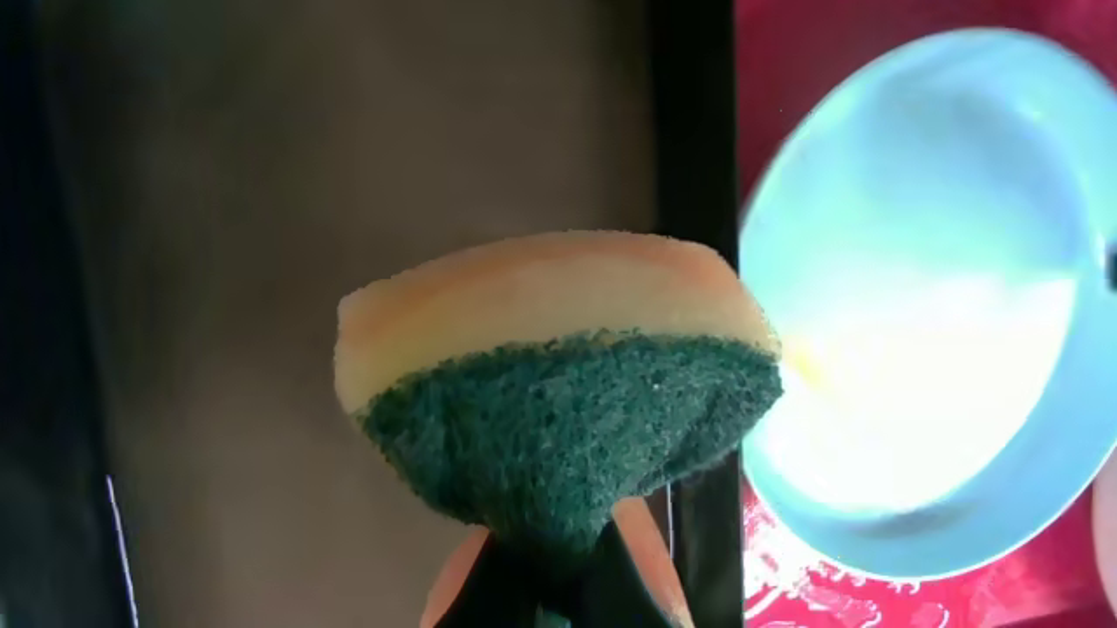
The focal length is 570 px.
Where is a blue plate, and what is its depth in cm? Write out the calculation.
Location: (925, 314)
Edges: (928, 37), (928, 578)
Size in the image = 578 - 37 = 541 px
Real size ~ 20.5 cm
Distance from the camera = focal length * real size / size in the image = 570 * 20.5 / 541 = 21.6 cm
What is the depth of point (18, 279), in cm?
13.8
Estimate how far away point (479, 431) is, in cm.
6.6
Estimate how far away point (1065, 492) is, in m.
0.23
